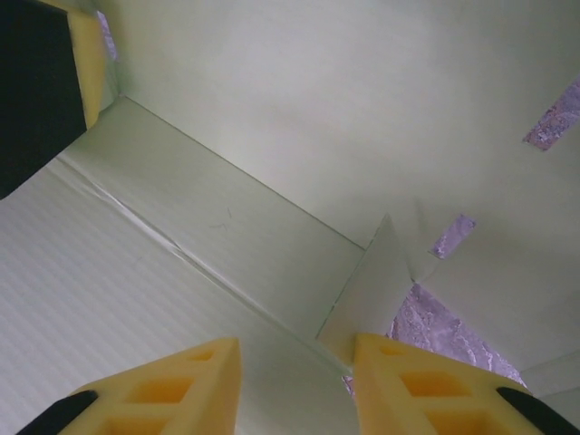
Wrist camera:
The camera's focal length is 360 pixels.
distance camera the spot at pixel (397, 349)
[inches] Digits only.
3.1

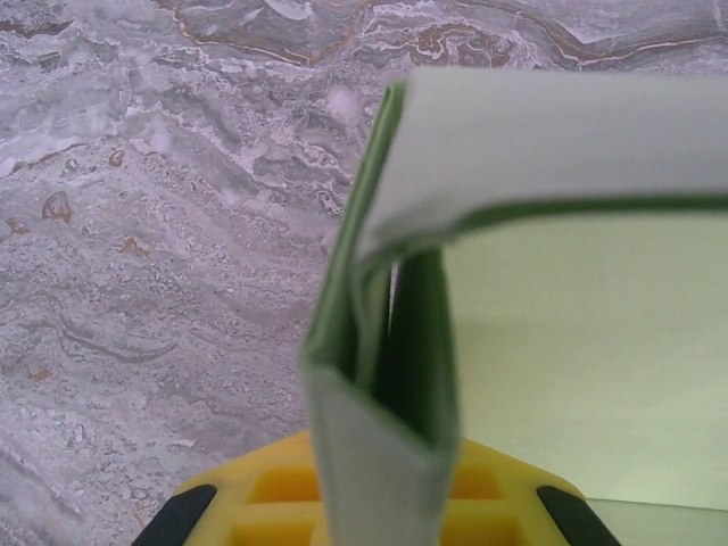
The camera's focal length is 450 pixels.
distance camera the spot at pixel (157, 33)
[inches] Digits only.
9.2

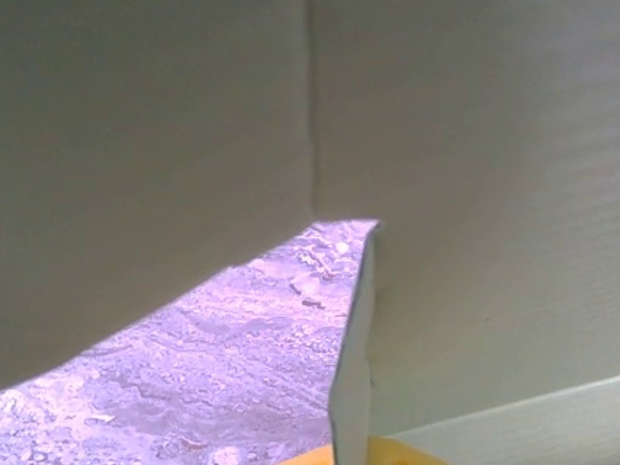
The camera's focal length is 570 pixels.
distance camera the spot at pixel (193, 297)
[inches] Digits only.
10.4

